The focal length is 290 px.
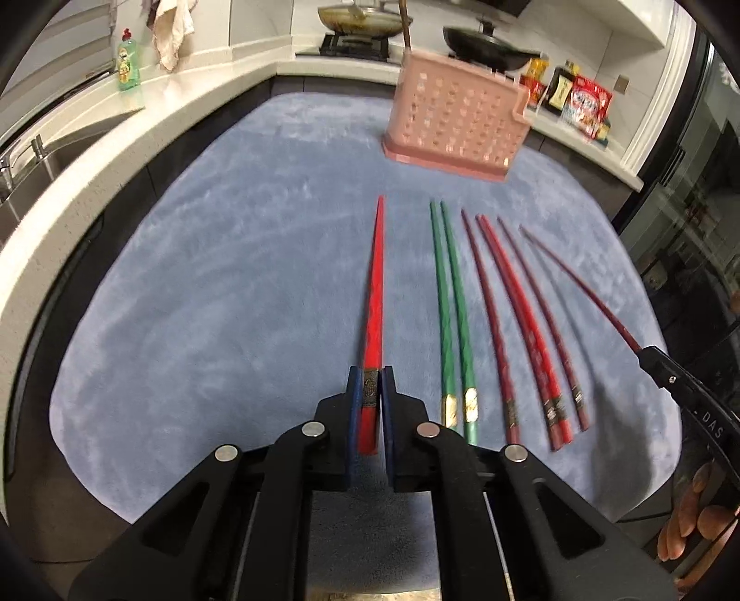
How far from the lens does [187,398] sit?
13.7cm

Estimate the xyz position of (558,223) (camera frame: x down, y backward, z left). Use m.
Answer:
(-0.109, -0.330, -0.267)

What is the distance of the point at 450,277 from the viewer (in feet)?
0.74

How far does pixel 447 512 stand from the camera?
45mm

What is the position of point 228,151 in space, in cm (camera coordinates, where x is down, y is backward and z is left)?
(-18.6, -29.0, 17.9)

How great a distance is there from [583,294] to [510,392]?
0.587ft

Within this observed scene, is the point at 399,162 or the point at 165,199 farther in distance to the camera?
the point at 399,162

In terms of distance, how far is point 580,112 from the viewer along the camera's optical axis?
2.309ft

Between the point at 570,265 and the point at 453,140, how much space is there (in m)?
0.21

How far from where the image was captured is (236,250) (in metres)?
0.20

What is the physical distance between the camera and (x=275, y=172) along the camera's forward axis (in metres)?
0.27

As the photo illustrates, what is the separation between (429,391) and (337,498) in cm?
8.5

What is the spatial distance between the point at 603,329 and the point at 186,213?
17.43 inches

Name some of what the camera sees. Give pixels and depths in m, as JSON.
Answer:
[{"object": "desk", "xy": [231, 278], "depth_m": 0.188}, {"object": "pink holder", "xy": [456, 127], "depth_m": 0.291}]

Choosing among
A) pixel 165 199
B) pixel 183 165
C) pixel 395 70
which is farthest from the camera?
pixel 395 70

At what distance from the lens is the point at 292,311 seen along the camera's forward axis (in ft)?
0.60

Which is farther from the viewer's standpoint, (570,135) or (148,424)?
(570,135)

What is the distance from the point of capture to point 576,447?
15.5 cm
